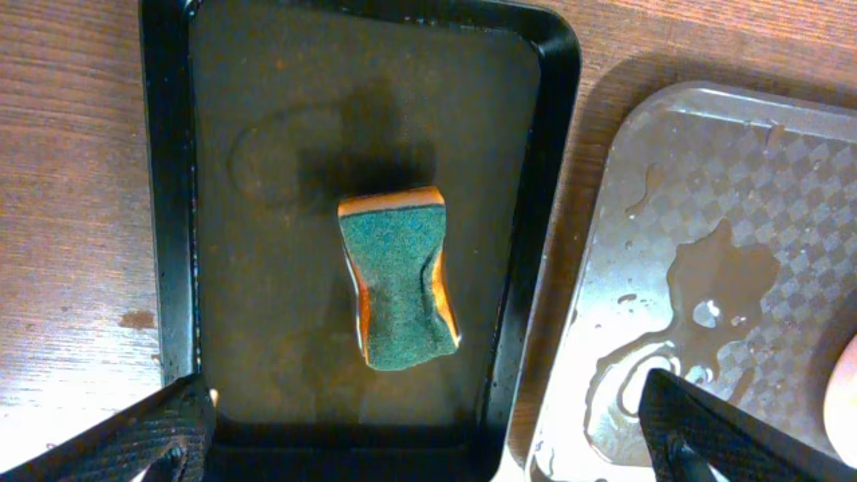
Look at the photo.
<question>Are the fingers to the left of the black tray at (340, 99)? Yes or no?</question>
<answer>no</answer>
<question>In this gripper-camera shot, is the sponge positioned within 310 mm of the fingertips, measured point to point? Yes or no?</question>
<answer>yes</answer>
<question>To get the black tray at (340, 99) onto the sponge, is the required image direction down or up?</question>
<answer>down</answer>
